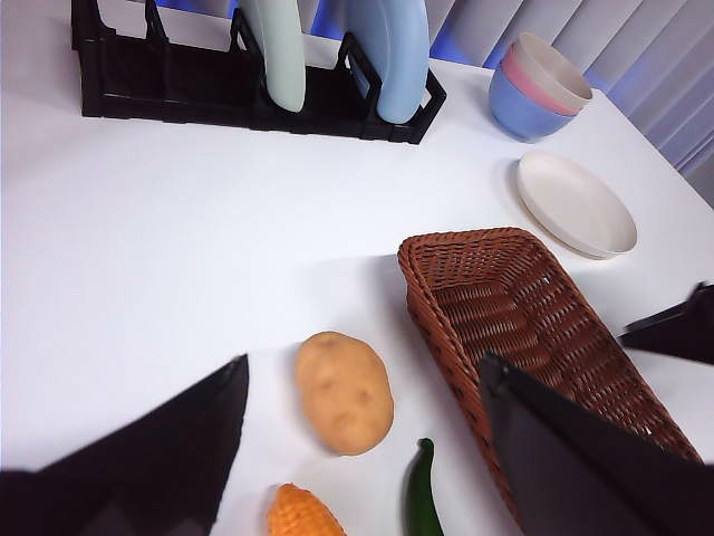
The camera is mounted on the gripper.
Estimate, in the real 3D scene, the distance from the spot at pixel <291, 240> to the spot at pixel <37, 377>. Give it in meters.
0.235

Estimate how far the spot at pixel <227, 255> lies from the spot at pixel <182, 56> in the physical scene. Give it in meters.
0.263

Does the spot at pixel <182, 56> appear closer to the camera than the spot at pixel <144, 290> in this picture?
no

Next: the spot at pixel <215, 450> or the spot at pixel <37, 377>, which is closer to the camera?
spot at pixel <215, 450>

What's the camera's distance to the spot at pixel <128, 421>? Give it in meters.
0.333

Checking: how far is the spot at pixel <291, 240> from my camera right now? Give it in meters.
0.489

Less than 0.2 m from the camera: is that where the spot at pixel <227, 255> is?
no

